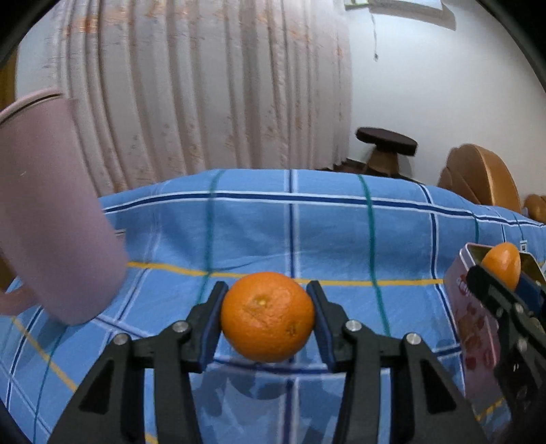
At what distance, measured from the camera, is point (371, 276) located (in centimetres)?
17.6

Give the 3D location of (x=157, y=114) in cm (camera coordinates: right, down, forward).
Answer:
(-42.5, -46.1, 62.9)

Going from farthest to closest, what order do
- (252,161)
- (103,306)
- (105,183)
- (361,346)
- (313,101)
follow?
(313,101) > (252,161) > (105,183) > (103,306) > (361,346)

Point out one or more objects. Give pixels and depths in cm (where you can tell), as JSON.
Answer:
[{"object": "pink mug", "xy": [51, 211]}, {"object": "round orange", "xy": [268, 317], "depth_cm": 8.3}, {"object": "blue checked cloth", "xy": [340, 239], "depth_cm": 18.3}]

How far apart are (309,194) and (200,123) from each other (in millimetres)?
885

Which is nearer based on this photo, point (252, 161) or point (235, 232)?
point (235, 232)

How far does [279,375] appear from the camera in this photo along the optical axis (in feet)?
0.383

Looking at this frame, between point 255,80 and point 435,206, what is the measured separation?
110.7 centimetres

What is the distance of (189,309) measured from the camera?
15.9 cm

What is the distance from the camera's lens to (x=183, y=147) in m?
0.809

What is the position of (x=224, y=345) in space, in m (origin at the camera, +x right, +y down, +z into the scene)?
(-0.031, 0.082, 0.136)

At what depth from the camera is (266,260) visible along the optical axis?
191 mm

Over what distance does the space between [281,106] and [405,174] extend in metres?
1.710

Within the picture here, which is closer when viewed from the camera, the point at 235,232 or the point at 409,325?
the point at 409,325

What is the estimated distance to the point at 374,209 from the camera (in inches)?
7.12

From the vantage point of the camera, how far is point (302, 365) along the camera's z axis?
0.398ft

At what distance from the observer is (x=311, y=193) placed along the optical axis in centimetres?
19.4

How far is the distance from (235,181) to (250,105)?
1.019 metres
